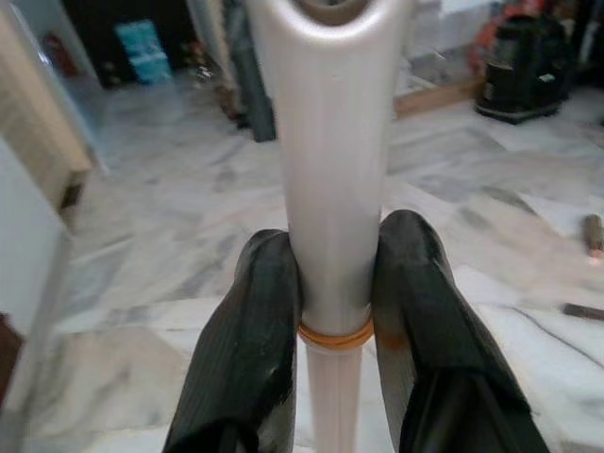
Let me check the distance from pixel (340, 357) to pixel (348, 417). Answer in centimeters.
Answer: Roughly 4.9 centimetres in a straight line.
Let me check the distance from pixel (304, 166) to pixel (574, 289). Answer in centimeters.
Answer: Roughly 114.8 centimetres in a straight line.
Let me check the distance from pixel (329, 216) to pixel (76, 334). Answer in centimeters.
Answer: Roughly 128.7 centimetres in a straight line.
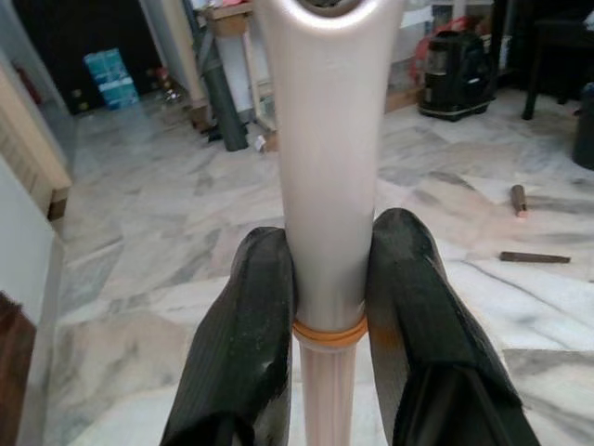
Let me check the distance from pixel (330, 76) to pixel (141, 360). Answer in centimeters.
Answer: Roughly 116.3 centimetres in a straight line.
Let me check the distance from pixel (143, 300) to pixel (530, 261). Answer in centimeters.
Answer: Roughly 121.5 centimetres in a straight line.
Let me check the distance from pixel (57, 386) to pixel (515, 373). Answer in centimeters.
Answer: Roughly 116.9 centimetres in a straight line.
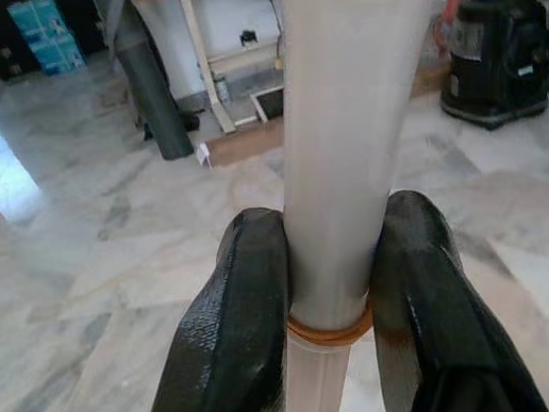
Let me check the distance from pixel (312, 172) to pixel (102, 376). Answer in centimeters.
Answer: Roughly 109.0 centimetres in a straight line.
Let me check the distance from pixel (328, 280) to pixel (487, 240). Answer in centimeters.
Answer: Roughly 111.1 centimetres in a straight line.
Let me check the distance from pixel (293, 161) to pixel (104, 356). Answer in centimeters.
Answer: Roughly 112.2 centimetres in a straight line.
